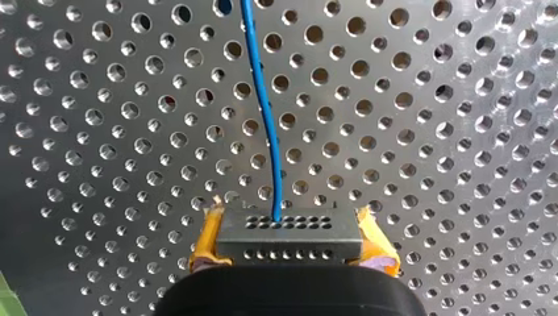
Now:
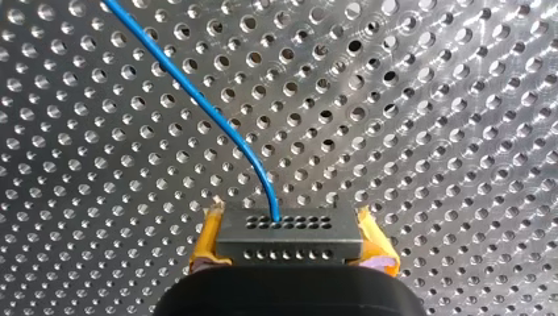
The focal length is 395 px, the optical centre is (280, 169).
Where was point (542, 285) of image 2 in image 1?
out of view
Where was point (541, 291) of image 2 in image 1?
out of view
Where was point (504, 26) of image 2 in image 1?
out of view
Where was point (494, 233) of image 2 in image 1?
out of view
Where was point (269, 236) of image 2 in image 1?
moved
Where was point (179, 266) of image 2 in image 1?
hidden
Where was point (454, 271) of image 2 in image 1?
out of view
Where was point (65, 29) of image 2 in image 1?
out of view
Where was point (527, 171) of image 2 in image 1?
out of view
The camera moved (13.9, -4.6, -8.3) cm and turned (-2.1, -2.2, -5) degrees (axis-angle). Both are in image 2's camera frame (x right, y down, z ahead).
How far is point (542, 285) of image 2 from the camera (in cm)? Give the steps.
In image 1: out of view, so can't triangulate
Depth by eye ≈ 29.6 cm
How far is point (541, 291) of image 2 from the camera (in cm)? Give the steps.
In image 1: out of view, so can't triangulate
Depth by eye ≈ 29.9 cm
